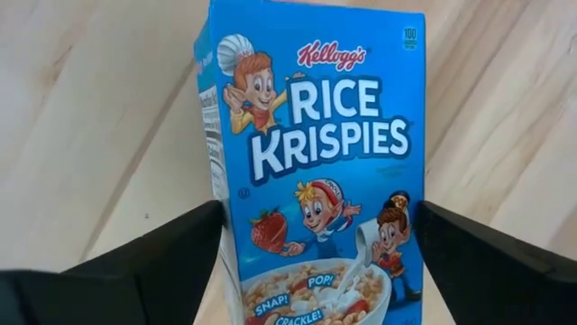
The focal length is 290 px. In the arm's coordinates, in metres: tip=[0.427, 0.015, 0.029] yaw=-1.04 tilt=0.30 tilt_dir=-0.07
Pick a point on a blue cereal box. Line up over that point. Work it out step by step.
Blue cereal box: pixel (315, 171)
Going straight down, the gripper lands at: (320, 213)
Gap right in the picture ≈ -0.005 m
Gap up in the picture ≈ 0.018 m
Picture right, in the arm's axes = (cos(yaw), sin(yaw)) = (cos(-1.04), sin(-1.04)) = (0.506, -0.862)
Picture up, in the arm's axes = (-sin(yaw), cos(yaw)) = (0.862, 0.506)
Move = gap right · picture right + gap up · picture up = -0.005 · (0.506, -0.862) + 0.018 · (0.862, 0.506) = (0.013, 0.013) m
New position = tip + move = (0.427, 0.015) + (0.013, 0.013) = (0.440, 0.028) m
Length of the move = √(0.013² + 0.013²) = 0.018 m
Lined up already (within 0.02 m)? 0.018 < 0.02, so yes
